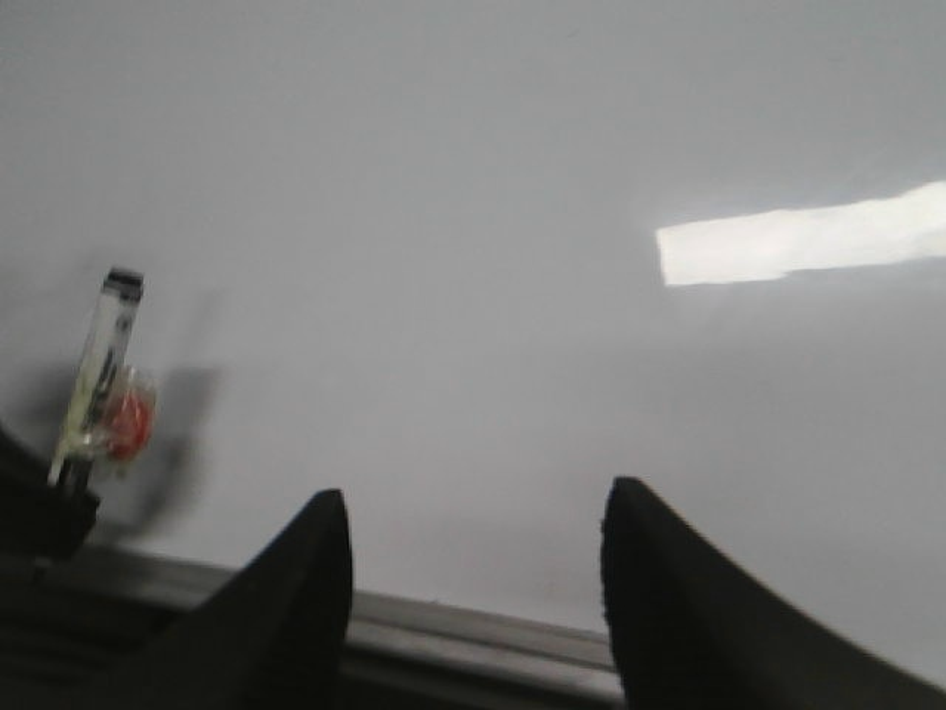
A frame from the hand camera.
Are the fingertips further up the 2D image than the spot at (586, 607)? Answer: Yes.
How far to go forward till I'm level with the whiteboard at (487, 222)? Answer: That'd be 8.1 inches.
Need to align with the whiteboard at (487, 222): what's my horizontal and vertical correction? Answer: Approximately 0.2 inches right and 0.4 inches up.
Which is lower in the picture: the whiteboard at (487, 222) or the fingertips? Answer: In the picture, the fingertips appear lower than the whiteboard at (487, 222).
